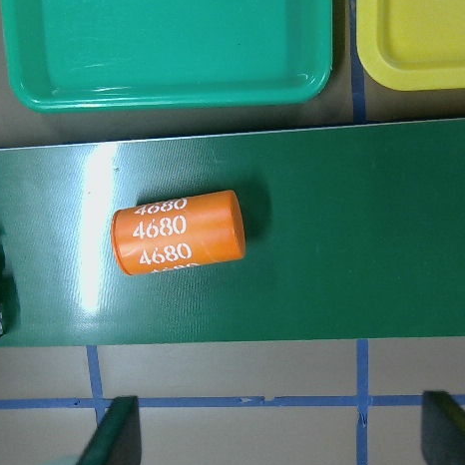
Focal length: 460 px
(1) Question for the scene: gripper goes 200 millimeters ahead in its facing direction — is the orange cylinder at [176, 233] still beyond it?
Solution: Nope.
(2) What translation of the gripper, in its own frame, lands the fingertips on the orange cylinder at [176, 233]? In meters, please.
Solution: 0.055 meters left, 0.048 meters up, 0.137 meters forward.
